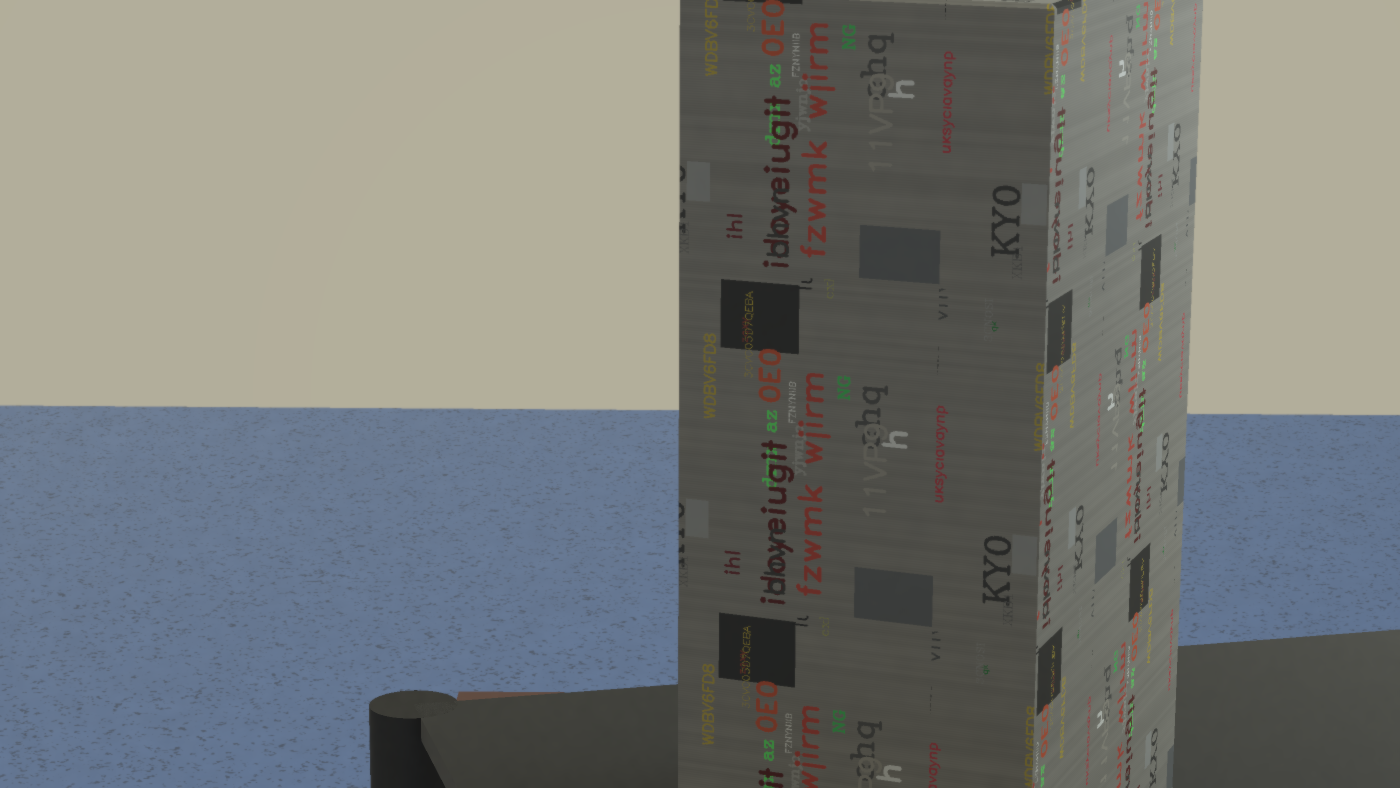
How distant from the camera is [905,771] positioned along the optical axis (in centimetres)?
54.1

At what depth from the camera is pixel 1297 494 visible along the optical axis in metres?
4.56

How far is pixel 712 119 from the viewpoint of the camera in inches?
20.86

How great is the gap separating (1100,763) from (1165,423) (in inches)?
2.66

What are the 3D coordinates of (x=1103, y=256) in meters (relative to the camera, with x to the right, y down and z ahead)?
(0.070, -0.024, 0.544)

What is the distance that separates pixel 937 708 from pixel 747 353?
2.70 inches

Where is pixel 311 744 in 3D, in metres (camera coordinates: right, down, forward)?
(-0.428, 0.386, 3.470)

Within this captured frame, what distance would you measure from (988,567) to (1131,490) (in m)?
0.06

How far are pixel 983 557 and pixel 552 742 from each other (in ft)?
0.56

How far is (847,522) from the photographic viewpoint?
0.54 meters

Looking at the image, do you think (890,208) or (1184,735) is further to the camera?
(1184,735)

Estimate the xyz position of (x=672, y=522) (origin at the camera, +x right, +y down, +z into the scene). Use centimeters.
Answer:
(-3.8, 17.9, 439.1)

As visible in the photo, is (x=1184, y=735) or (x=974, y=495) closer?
(x=974, y=495)

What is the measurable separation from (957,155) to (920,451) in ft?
0.17

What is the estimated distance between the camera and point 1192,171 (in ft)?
1.97

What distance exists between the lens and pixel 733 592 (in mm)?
546

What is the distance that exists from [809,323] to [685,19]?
2.17 inches

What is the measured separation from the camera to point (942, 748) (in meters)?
0.54

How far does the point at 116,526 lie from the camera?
4.36 m

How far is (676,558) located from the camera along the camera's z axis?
13.815ft

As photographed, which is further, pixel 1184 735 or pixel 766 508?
pixel 1184 735
